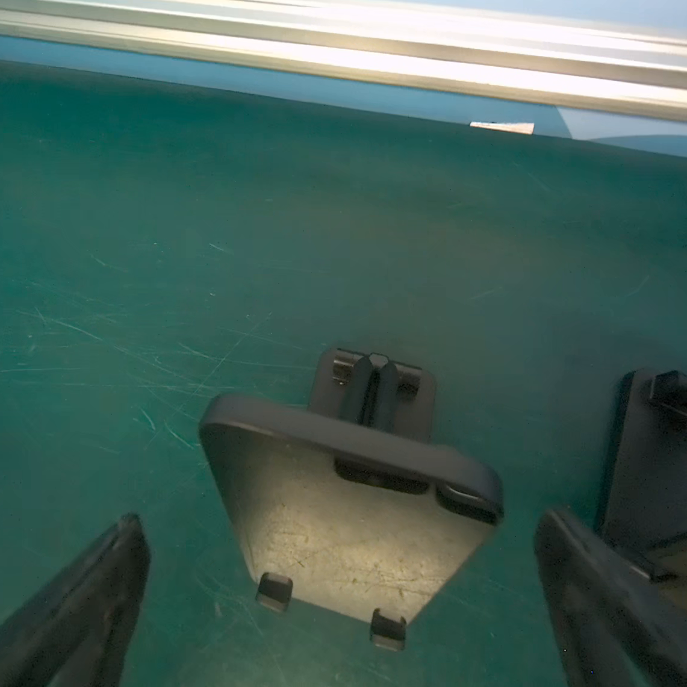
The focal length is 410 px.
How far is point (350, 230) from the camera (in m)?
0.290
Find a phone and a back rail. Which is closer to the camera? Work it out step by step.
Phone: pixel (315, 507), depth ≈ 10.8 cm
Back rail: pixel (378, 51), depth ≈ 25.4 cm
Depths: 10.8 < 25.4
Closer: phone
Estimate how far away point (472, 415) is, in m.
0.236
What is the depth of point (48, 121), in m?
0.352
